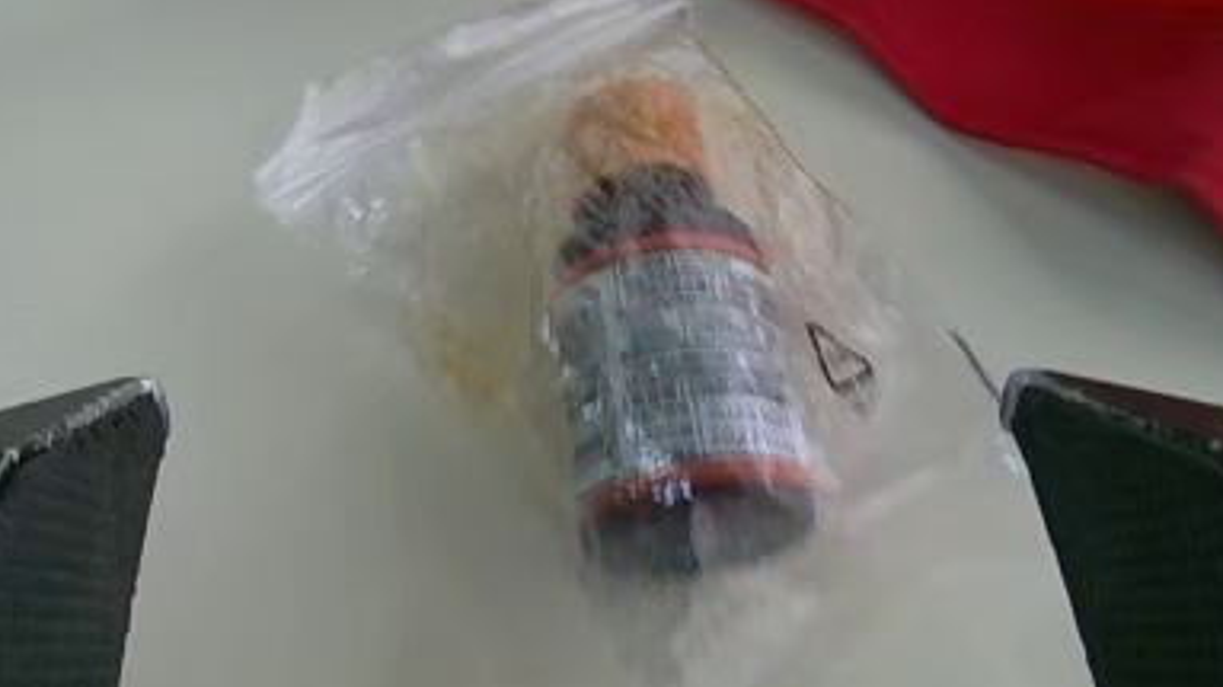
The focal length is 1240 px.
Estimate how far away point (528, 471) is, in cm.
15.6
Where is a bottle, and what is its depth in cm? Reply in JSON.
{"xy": [662, 311], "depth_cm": 15.2}
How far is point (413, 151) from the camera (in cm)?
17.8
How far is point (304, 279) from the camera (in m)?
0.168
